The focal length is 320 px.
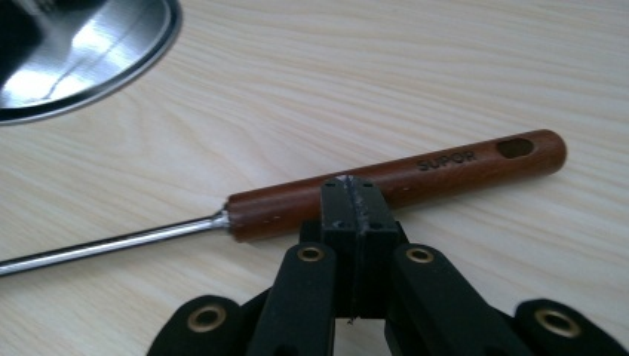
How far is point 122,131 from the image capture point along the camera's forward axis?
0.507ft

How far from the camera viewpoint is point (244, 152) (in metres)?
0.143

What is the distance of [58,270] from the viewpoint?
0.117 meters

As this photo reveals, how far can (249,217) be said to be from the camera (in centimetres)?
11.1

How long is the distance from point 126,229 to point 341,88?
115 mm

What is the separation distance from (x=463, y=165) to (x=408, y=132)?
3.4 cm

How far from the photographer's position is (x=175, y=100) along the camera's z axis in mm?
164

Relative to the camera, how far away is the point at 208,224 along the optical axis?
0.119m

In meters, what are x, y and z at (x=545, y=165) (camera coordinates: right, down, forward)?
(0.086, -0.005, 0.118)

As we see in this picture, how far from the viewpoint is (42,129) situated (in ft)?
0.518

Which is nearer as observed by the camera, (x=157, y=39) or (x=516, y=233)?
(x=516, y=233)

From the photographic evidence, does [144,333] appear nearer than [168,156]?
Yes

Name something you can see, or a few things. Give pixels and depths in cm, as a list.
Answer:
- brown wooden handle (445, 168): 11.6 cm

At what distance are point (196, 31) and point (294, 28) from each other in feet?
0.198

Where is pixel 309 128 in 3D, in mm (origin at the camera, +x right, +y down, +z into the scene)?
(-2, -23, 149)

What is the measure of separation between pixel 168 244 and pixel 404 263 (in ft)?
0.301

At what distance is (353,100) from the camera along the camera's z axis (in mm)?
157
